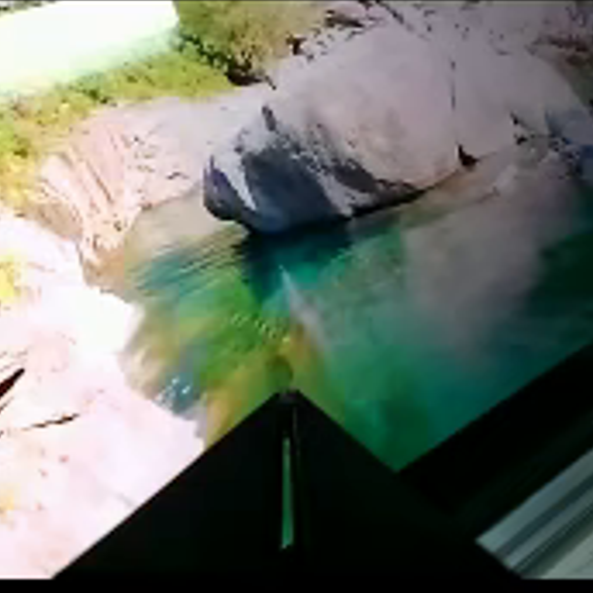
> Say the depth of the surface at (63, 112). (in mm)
452
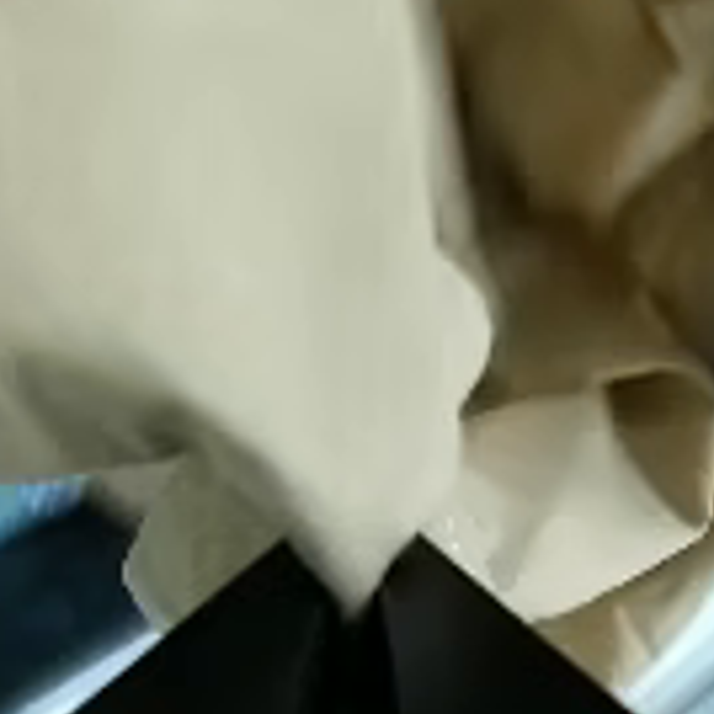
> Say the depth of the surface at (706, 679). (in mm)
544
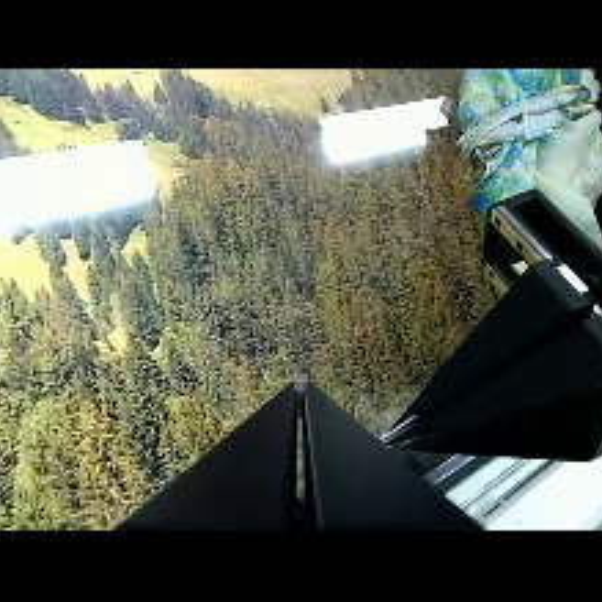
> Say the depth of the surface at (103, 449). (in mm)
427
